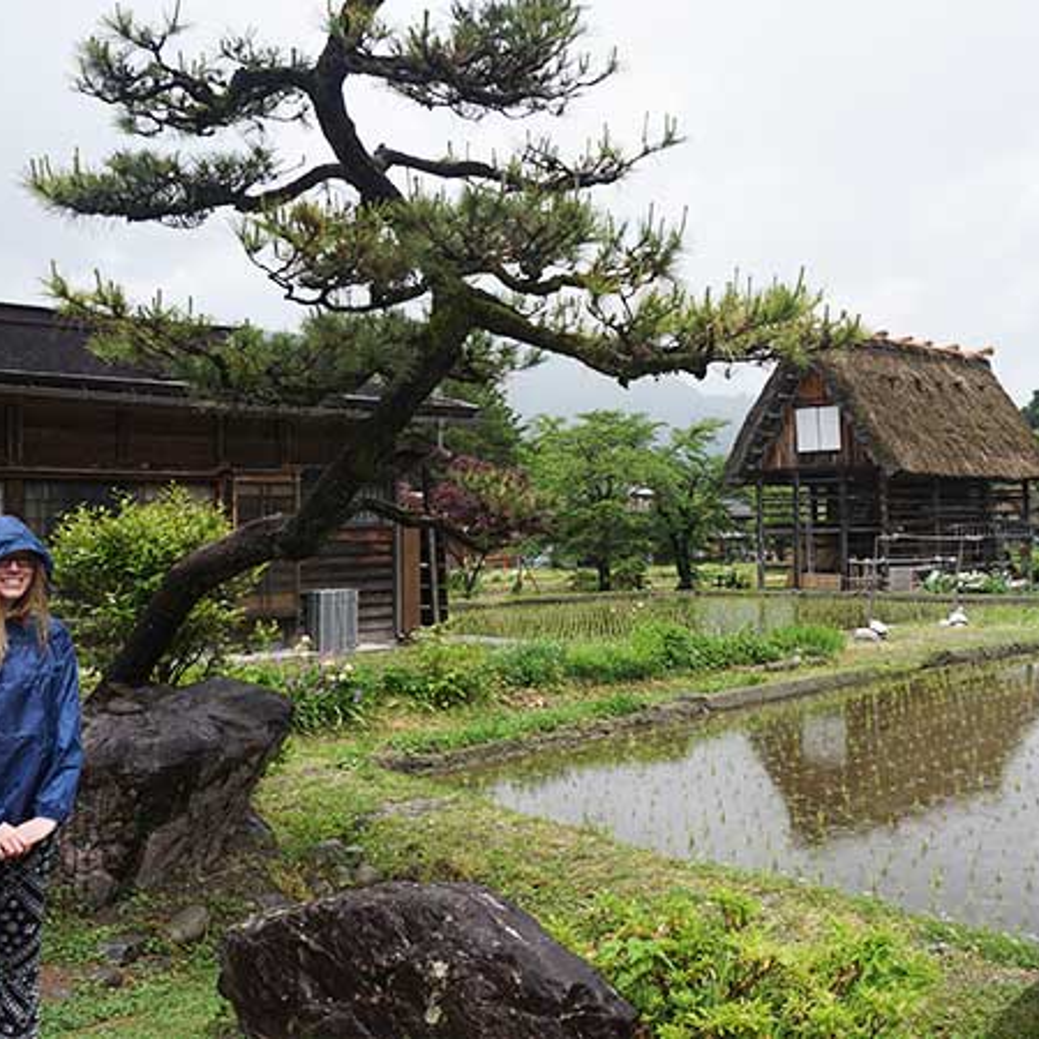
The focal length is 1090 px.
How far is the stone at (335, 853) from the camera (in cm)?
584.6
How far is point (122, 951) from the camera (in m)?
4.52
